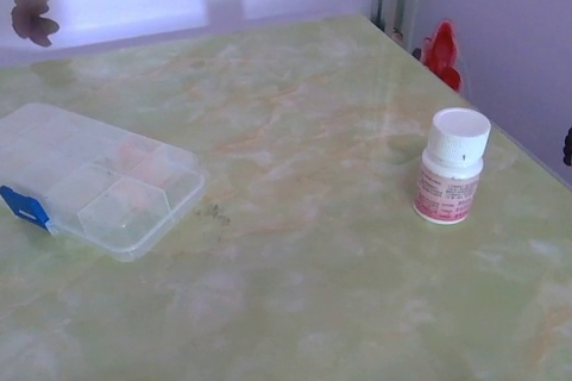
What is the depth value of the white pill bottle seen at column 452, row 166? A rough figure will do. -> About 0.21 meters
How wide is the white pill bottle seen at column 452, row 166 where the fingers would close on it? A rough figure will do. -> About 0.03 meters
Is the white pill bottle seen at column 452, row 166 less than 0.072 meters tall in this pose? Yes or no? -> Yes
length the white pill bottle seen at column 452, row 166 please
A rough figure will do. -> About 0.06 meters
